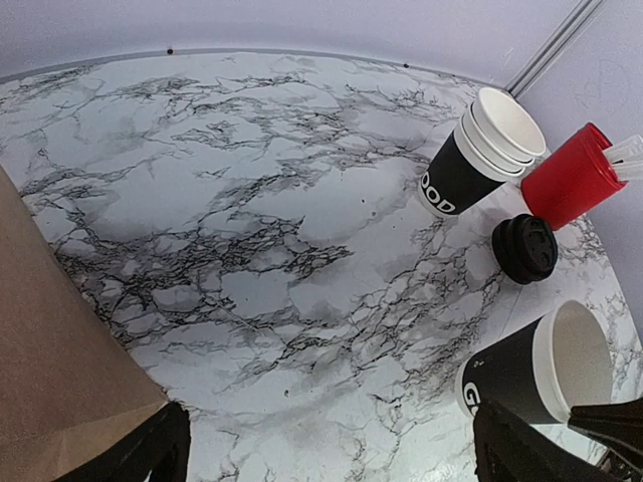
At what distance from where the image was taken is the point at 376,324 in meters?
0.299

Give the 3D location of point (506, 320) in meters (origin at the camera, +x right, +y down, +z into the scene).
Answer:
(0.209, 0.085, 0.353)

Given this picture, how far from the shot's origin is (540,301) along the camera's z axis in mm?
386

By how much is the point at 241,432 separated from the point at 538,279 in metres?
0.370

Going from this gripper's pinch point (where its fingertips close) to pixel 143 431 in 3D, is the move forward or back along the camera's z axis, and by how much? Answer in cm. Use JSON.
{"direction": "back", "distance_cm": 2.1}

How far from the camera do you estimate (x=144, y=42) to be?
0.368m

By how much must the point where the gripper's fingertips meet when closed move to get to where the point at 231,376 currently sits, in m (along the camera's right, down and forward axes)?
(-0.075, 0.045, 0.148)

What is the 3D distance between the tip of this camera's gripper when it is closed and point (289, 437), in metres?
0.171

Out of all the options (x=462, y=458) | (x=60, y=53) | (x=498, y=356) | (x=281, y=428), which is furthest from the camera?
(x=60, y=53)

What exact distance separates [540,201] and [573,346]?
0.315 meters

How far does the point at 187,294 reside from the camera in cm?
25.7

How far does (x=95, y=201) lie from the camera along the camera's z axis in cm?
26.1

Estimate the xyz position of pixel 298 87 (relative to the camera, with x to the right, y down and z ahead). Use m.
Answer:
(-0.037, -0.209, 0.410)

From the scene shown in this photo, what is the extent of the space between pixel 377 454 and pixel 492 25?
2.338 feet

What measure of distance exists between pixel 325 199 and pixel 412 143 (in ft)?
0.567

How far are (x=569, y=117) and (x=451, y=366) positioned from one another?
661 millimetres

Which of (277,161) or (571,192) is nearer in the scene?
(277,161)

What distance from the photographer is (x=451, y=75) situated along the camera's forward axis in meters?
0.581

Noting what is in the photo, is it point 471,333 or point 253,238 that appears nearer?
point 253,238

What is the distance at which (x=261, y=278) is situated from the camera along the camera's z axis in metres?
0.284

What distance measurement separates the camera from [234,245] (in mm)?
289

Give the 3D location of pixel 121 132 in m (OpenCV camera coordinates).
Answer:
(-0.218, -0.122, 0.298)

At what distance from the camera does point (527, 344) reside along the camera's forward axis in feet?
0.612

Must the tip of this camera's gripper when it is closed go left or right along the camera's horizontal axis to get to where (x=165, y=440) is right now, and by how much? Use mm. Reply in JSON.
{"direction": "left", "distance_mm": 47}

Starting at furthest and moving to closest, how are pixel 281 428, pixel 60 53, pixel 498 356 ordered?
1. pixel 60 53
2. pixel 281 428
3. pixel 498 356

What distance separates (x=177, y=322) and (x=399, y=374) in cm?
19.4

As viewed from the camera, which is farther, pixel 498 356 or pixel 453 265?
pixel 453 265
